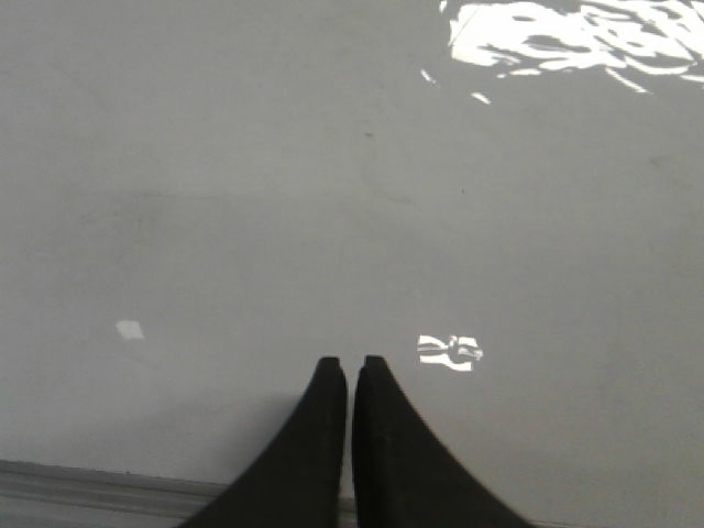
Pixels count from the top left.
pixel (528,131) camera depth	15.0 centimetres
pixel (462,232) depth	14.9 centimetres
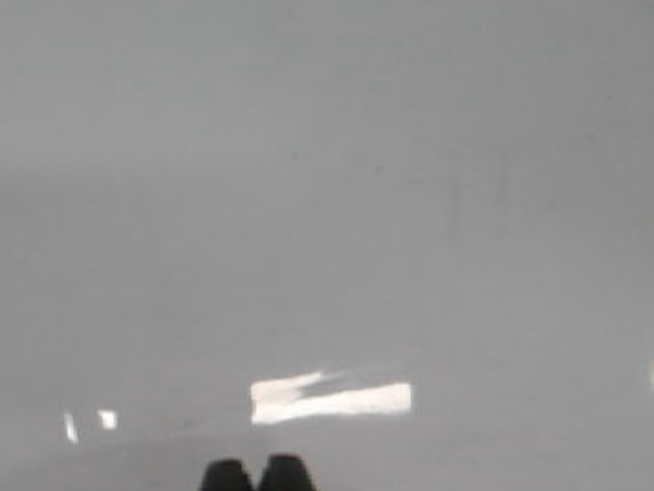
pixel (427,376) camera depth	16.0 centimetres
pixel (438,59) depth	16.4 centimetres
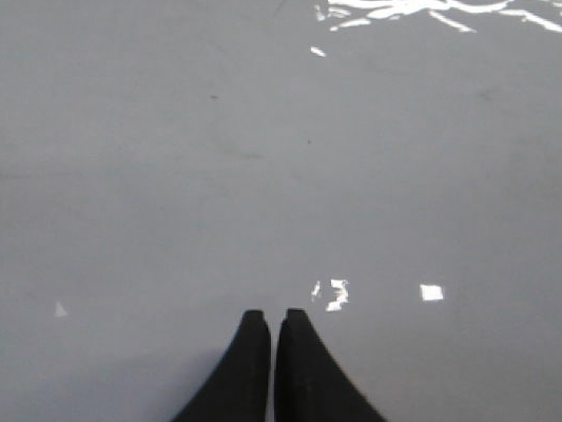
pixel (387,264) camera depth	14.7 centimetres
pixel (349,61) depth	15.1 centimetres
